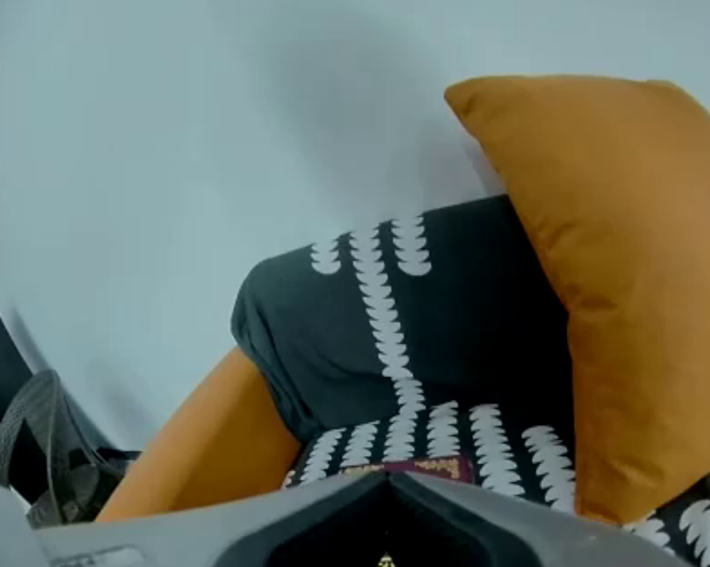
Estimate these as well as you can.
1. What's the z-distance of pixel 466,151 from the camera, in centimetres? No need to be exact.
36
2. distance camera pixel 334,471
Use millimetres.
321
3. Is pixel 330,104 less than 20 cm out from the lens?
no
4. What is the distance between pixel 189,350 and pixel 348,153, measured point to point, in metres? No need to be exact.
0.52
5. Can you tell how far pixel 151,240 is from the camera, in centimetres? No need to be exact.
50
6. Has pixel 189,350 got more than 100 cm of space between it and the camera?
no
